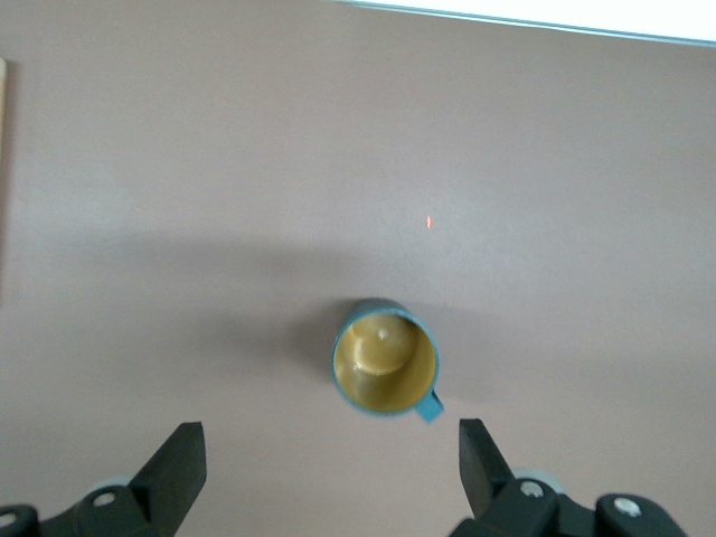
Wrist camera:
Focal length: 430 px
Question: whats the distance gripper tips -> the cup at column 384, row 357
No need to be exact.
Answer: 25cm

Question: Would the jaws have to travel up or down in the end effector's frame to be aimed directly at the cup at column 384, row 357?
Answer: down

